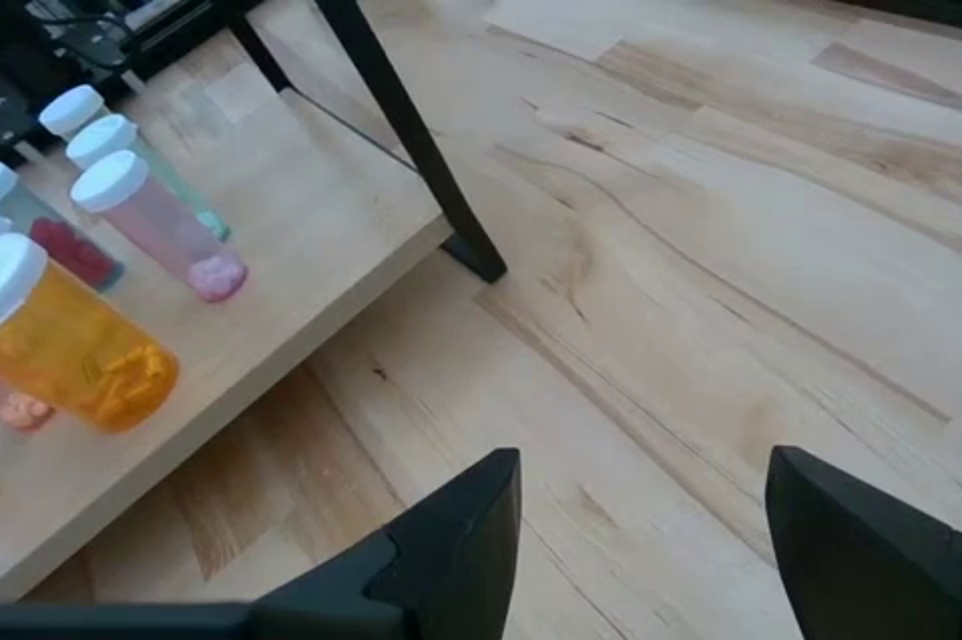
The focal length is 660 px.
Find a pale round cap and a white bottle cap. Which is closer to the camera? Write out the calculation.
Pale round cap: pixel (67, 113), depth ≈ 29.1 cm
White bottle cap: pixel (107, 183), depth ≈ 23.5 cm
Comparison: 23.5 < 29.1
Answer: white bottle cap
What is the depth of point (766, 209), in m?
0.273
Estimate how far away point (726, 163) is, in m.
0.295
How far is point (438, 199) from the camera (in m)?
0.265
